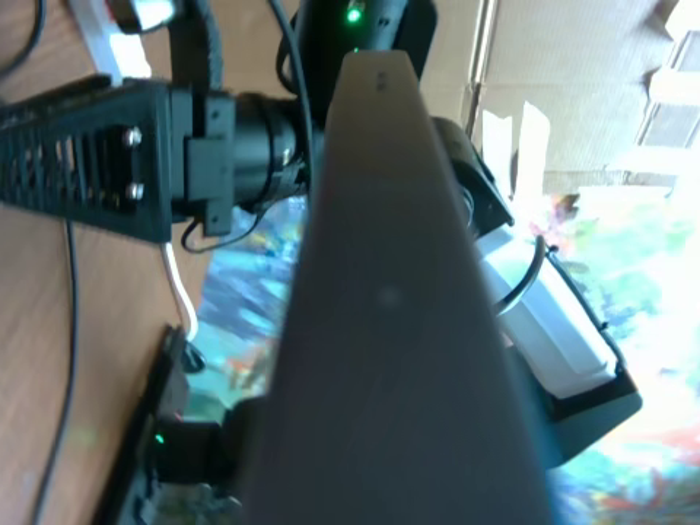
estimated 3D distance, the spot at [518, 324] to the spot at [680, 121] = 29 inches
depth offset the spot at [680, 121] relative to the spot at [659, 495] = -38 inches
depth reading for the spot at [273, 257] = 41 inches
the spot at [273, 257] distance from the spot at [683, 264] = 36 inches
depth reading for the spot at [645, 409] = 56 inches
